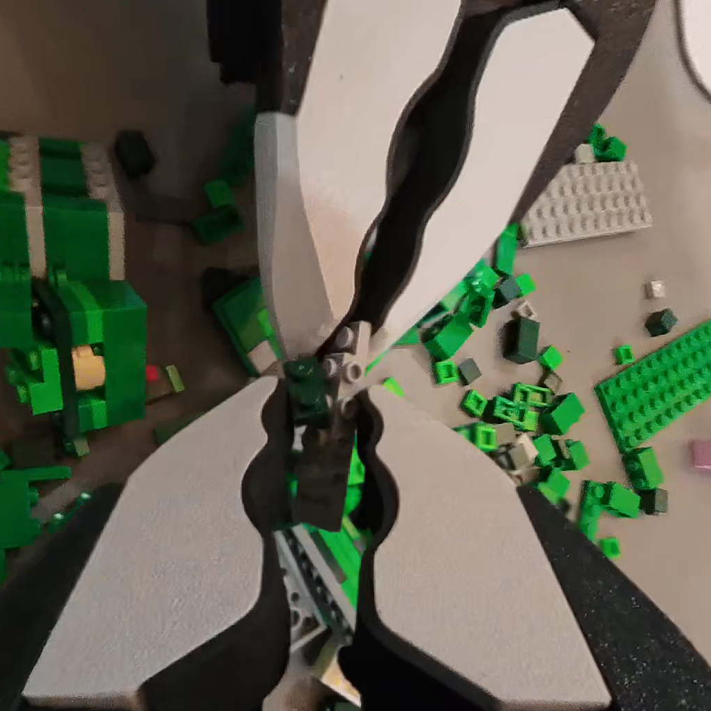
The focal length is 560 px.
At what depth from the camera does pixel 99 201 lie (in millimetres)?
127

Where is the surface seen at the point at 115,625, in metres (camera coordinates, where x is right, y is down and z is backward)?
(-0.031, 0.035, -0.064)

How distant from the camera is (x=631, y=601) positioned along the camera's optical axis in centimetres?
7.3

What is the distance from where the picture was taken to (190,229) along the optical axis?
7.02 inches

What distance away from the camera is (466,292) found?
0.21m

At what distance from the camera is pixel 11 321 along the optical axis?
0.364 feet

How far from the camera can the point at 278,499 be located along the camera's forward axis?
0.334ft

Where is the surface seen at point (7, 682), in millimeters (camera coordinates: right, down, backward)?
(-40, 38, -56)

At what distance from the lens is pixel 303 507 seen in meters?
0.12

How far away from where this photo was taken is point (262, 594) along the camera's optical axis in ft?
0.23

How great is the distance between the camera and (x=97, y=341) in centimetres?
12.2
